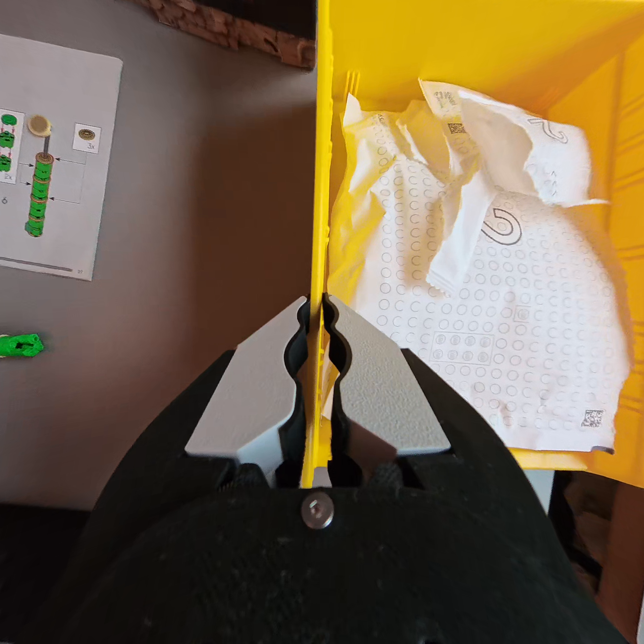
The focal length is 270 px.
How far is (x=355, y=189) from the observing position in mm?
171

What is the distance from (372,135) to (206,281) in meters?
0.17

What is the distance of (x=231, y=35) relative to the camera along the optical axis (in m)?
0.21

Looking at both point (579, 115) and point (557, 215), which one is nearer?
point (557, 215)

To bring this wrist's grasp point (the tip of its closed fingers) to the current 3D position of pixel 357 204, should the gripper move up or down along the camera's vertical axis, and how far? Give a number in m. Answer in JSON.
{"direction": "up", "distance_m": 0.060}

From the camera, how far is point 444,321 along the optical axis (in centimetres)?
15.5

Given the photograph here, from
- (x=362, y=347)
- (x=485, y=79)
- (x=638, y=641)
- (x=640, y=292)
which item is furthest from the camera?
(x=638, y=641)

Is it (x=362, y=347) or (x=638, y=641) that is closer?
(x=362, y=347)

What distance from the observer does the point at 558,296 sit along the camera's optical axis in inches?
6.31

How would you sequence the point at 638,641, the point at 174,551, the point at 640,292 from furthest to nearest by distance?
the point at 638,641 > the point at 640,292 > the point at 174,551

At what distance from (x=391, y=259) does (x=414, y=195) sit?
0.05 meters

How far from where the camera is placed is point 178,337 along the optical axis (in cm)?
22.6

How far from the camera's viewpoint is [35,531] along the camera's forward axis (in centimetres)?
20.8

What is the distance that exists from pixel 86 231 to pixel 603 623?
0.32m

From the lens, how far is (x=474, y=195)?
0.16 m

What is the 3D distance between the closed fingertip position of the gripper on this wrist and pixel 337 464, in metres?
0.14

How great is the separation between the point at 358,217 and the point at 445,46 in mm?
125

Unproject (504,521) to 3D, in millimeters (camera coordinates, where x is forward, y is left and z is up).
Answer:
(52, -35, -38)

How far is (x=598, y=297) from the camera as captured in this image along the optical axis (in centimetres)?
16.4

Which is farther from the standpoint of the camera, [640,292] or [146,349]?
[146,349]

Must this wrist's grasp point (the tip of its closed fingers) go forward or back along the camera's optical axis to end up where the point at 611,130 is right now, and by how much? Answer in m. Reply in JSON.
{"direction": "forward", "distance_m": 0.025}

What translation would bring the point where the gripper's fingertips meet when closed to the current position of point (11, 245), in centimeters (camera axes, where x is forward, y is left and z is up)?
(6.3, 24.6, 4.8)

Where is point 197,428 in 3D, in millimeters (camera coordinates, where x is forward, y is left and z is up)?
(69, 32, -27)

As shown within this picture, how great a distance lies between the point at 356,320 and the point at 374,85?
19.4 centimetres

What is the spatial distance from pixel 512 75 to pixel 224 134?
0.709ft

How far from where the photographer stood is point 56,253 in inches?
8.58

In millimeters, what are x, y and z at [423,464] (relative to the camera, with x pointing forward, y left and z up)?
(62, -23, -32)
